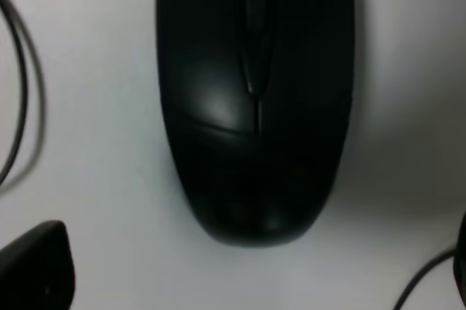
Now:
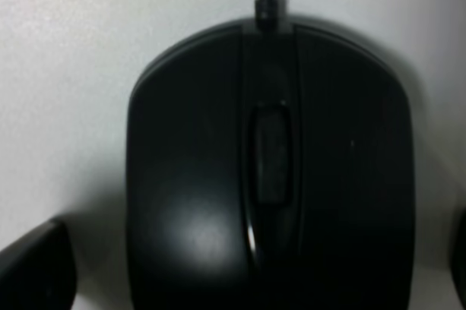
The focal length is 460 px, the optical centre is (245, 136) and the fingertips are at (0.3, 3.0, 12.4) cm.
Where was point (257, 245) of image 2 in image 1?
[248, 65]
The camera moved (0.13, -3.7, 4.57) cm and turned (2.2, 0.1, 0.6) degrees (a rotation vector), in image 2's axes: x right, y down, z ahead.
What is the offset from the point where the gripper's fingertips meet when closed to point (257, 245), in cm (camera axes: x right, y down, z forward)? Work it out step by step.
Same point in image 1: (248, 65)
Lens distortion: small
With the camera's turn undone = (248, 65) rotated by (-2.2, -0.1, -0.6) degrees = (247, 83)
Shift in y = 83 - 245 = -162 px
Pixels from centre = 83 - 136 = -53 px
Depth = (focal length × move down - pixels from centre × move ahead) / shift = (460 × (-3.7) - (-53) × 4.57) / (-162) = (-1702 - (-242.21)) / (-162) = -1459.79 / (-162) = 9.0 cm
Right of the camera = (x - centre x) × depth / focal length = (257 - 245) × 9.0 / 460 = 0.2 cm
Down from the camera = (y - centre y) × depth / focal length = (245 - 136) × 9.0 / 460 = 2.1 cm
Offset = (right, down, depth) - fingertips = (0.2, 2.1, 9.0) - (0.3, 3.0, 12.4) = (-0.1, -0.9, -3.4) cm
Is that point where the fingertips would close? no
